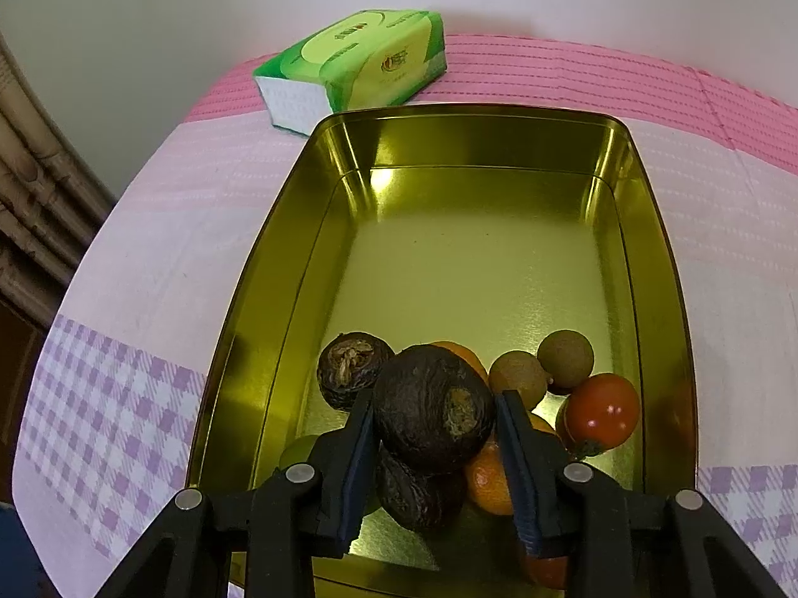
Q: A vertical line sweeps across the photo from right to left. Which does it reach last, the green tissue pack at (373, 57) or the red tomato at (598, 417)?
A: the green tissue pack
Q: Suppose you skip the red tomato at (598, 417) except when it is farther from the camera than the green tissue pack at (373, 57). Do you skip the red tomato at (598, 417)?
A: yes
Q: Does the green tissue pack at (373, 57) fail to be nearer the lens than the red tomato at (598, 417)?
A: yes
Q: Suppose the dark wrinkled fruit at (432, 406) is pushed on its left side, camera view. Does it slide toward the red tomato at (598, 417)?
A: yes
